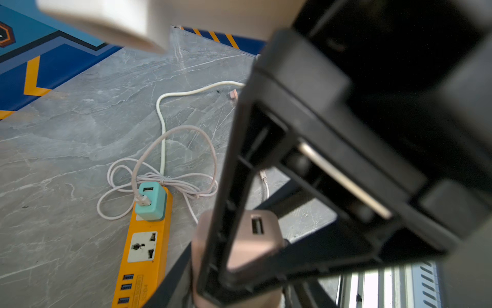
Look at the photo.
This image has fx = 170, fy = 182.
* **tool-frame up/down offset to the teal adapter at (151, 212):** Down: 0.077 meters
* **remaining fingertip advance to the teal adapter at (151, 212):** 0.102 meters
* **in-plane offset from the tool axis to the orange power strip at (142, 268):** Left: 0.127 meters, down: 0.140 meters
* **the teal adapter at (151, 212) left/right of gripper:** Left
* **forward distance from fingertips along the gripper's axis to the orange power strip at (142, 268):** 0.073 meters
